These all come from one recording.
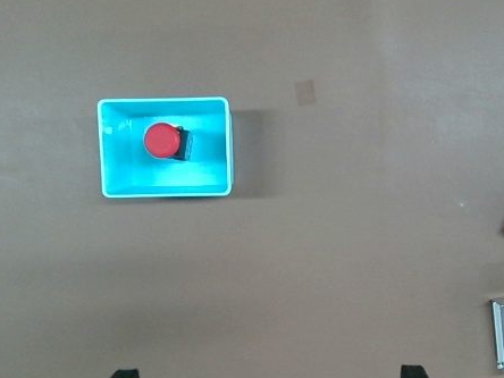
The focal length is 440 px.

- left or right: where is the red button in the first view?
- left
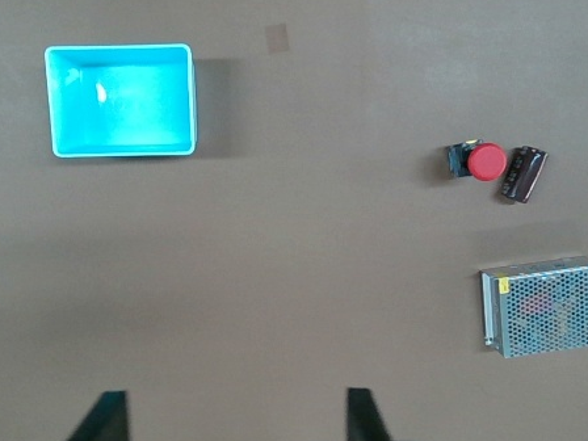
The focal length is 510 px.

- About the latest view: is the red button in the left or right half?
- right
